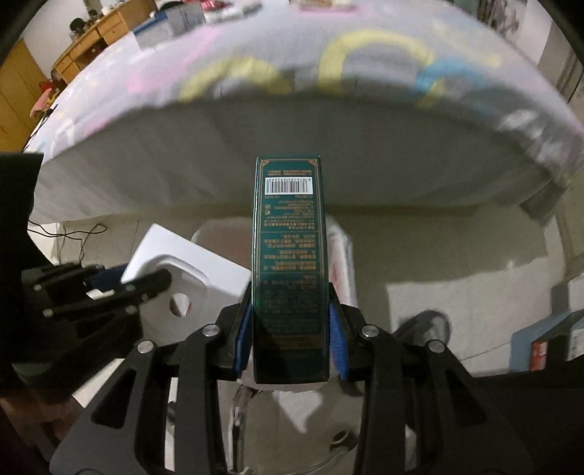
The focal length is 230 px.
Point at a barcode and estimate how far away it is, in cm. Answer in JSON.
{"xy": [291, 185], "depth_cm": 11.9}
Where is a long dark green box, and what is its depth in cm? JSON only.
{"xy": [288, 268], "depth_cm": 10.7}
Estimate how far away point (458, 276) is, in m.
0.465
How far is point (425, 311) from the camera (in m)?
0.434
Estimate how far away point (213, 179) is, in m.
0.297
